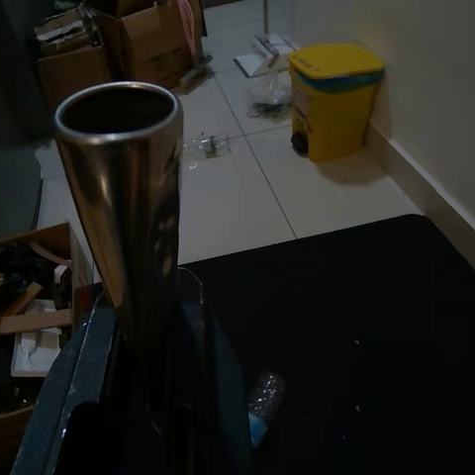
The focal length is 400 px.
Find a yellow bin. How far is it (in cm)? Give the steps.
Location: (336, 76)
Edges: (293, 102), (371, 102)
Span in the image = 371 - 293 = 78 px
True span ≈ 21.7 cm
Depth = focal length * true span / span in the image = 400 * 21.7 / 78 = 111.3 cm
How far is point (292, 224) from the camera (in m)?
1.067
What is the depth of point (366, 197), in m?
1.096
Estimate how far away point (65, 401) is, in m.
0.065
